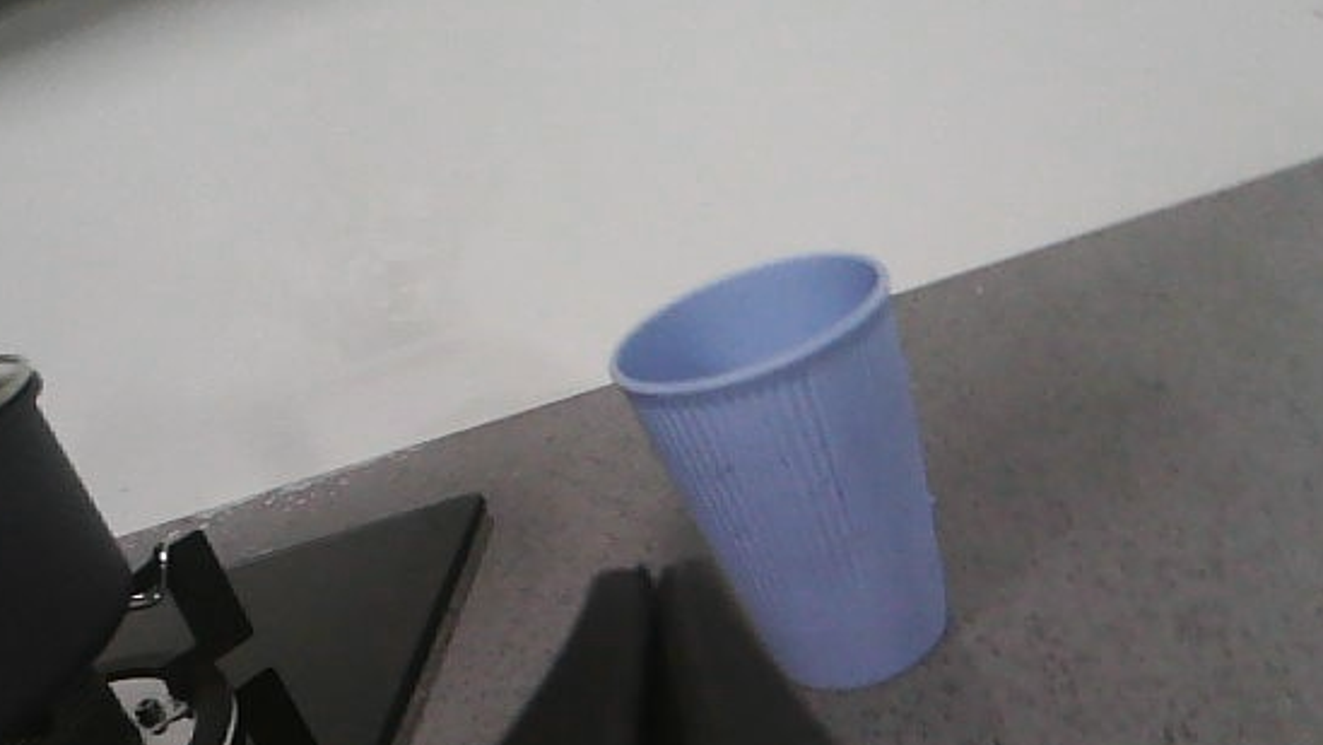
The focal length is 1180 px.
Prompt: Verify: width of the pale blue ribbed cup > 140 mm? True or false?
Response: False

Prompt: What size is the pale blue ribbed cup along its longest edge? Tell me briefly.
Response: Judging from the image, the pale blue ribbed cup is about 122 mm long.

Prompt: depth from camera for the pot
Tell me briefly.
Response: The range from the camera to the pot is 350 mm.

